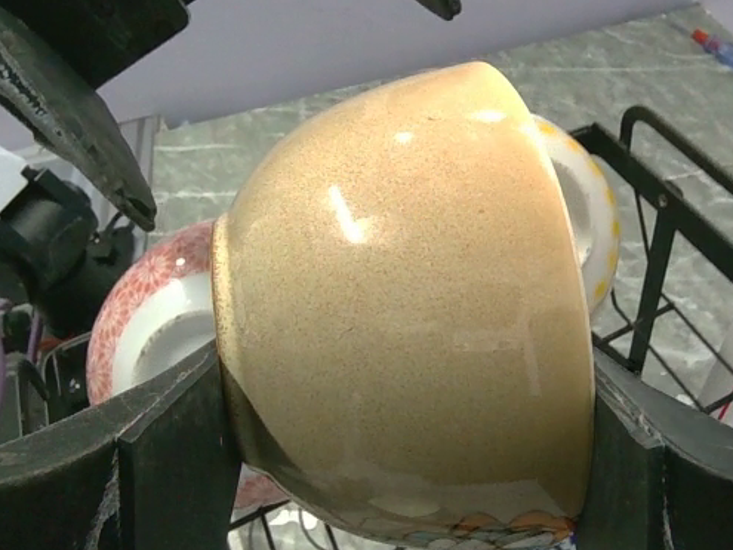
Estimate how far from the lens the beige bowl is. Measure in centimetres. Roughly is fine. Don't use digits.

Eleven centimetres.

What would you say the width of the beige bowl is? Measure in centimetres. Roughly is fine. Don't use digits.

Seven centimetres.

